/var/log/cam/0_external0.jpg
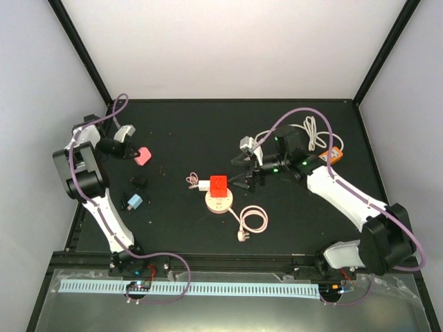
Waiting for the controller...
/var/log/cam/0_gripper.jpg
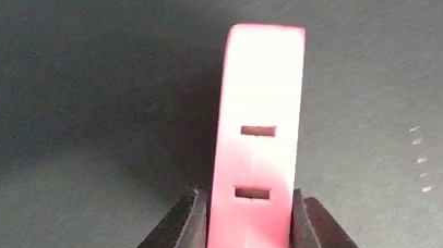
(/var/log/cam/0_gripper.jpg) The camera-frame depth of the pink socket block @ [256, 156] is 8.8 cm.
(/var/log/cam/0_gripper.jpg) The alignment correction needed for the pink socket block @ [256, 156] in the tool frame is 0.2 cm right and 1.8 cm up.
